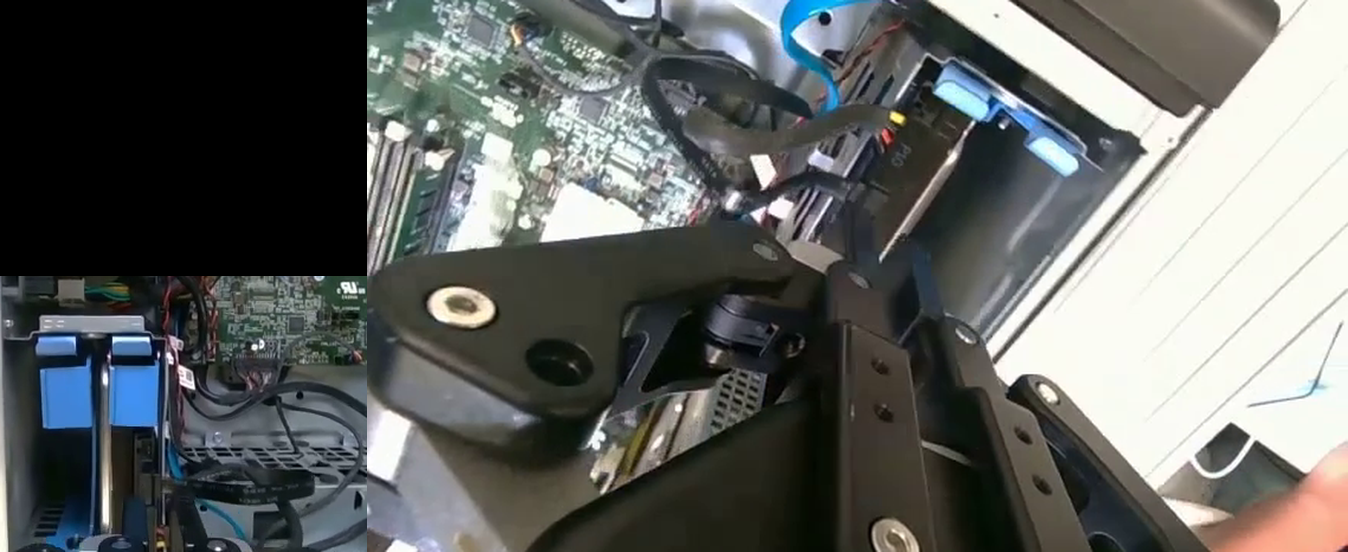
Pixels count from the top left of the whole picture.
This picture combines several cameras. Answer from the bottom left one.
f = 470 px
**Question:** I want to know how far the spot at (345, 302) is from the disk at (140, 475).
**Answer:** 22 centimeters

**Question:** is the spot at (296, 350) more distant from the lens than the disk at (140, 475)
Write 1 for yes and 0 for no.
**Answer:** 1

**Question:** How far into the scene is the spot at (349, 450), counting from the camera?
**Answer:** 37 centimeters

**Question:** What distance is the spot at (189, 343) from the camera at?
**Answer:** 31 centimeters

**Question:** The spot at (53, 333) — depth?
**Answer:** 19 centimeters

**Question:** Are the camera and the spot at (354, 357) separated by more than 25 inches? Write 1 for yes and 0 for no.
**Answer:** 0

